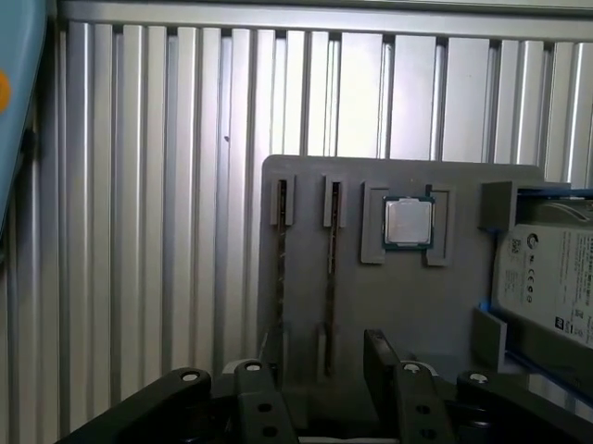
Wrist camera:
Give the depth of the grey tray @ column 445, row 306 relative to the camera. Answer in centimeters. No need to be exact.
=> Close to 27 centimeters.
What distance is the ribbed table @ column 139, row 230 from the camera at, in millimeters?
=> Around 272 millimeters.
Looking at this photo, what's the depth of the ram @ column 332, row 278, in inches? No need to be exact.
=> Estimated at 11 inches.
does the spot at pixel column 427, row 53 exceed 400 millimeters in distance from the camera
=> no
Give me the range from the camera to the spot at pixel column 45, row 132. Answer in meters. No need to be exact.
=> Around 0.27 meters.
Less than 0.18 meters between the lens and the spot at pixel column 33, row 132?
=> no
